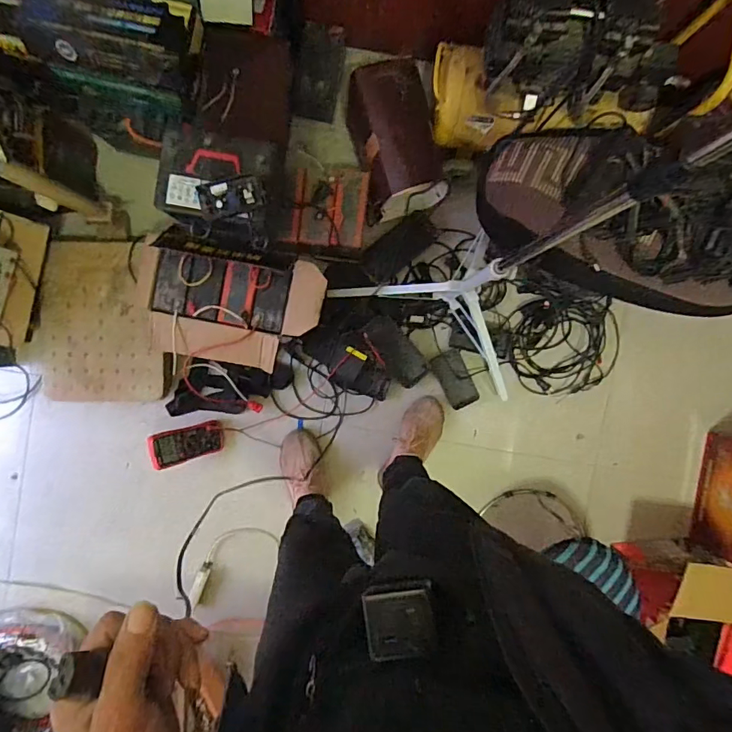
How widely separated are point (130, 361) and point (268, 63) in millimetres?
797

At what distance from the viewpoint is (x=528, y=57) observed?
36.40 inches

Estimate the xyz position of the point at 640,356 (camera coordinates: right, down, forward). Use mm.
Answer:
(766, -28, 1326)

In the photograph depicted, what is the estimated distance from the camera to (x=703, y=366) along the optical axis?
131.6 centimetres

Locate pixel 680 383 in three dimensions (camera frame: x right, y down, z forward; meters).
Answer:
(0.882, 0.050, 1.335)

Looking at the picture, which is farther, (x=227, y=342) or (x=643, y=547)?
(x=643, y=547)

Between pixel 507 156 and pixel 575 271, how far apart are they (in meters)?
0.460

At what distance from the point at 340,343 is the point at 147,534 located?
77.4cm

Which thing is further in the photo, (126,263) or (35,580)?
(35,580)

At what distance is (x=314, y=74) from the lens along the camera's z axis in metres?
1.192

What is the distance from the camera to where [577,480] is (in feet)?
4.459

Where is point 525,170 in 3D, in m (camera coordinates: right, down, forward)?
(0.306, -0.375, 0.913)

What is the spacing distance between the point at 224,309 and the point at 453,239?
63.8 cm

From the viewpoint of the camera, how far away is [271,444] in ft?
4.370

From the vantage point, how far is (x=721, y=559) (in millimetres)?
1320

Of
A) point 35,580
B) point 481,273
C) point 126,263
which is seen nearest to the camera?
point 481,273

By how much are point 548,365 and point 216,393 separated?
3.008 feet

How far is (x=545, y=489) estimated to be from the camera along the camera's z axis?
1345mm

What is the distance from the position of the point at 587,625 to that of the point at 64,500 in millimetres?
1432

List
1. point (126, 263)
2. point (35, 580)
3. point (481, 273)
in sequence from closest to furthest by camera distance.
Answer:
point (481, 273) < point (126, 263) < point (35, 580)

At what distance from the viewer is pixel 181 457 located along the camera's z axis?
122.0 centimetres

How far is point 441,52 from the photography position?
1019 millimetres

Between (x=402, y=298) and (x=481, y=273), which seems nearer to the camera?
(x=481, y=273)
